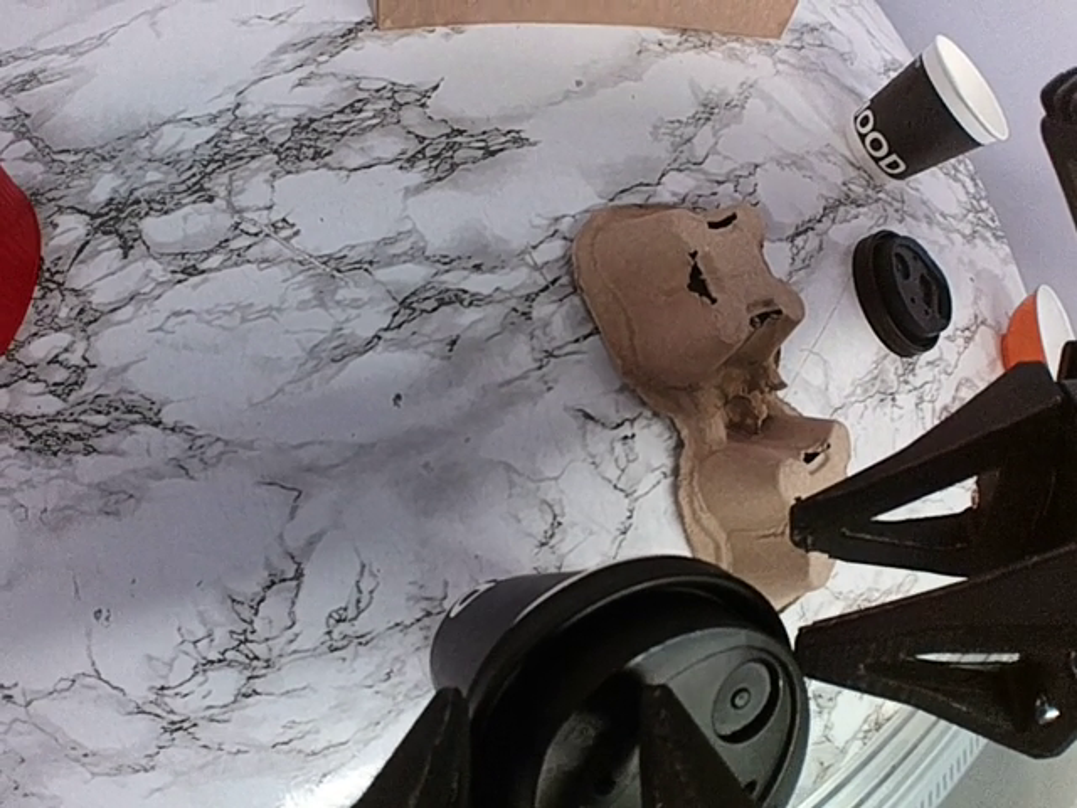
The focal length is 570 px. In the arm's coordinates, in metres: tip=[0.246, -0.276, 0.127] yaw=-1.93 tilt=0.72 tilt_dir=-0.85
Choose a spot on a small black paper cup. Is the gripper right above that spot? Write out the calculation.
Small black paper cup: at (936, 113)
Where the gripper would land: (554, 710)
Gap right in the picture ≈ 0.298 m
Gap up in the picture ≈ 0.285 m
Picture right, in the arm's axes = (cos(yaw), sin(yaw)) = (cos(-1.93), sin(-1.93)) = (-0.352, -0.936)
Picture up, in the arm's axes = (-sin(yaw), cos(yaw)) = (0.936, -0.352)
Move = gap right × picture right + gap up × picture up = 0.298 × (-0.352, -0.936) + 0.285 × (0.936, -0.352) = (0.162, -0.379) m
New position = tip + move = (0.246, -0.276) + (0.162, -0.379) = (0.408, -0.655) m
Distance to move = √(0.162² + (-0.379)²) = 0.412 m
Lined up (within 0.02 m)? 0.412 ≥ 0.02, so no
